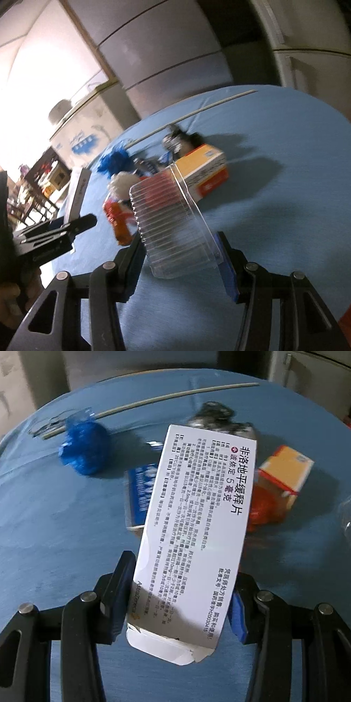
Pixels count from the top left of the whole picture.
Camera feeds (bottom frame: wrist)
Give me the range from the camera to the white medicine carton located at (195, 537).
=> 8.9 cm
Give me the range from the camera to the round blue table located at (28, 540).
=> 20.9 cm
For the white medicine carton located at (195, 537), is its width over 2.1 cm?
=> Yes
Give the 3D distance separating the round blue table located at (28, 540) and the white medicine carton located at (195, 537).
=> 22.0 cm
